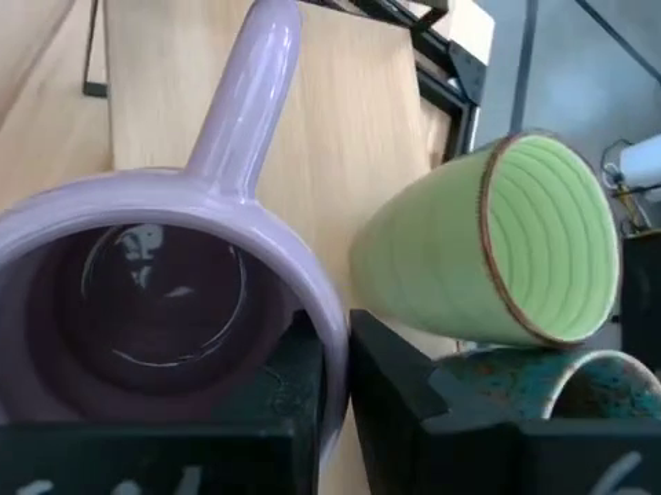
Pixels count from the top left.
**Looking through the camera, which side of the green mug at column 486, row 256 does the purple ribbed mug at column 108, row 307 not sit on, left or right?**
right

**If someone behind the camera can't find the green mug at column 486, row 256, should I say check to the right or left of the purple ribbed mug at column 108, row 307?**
right

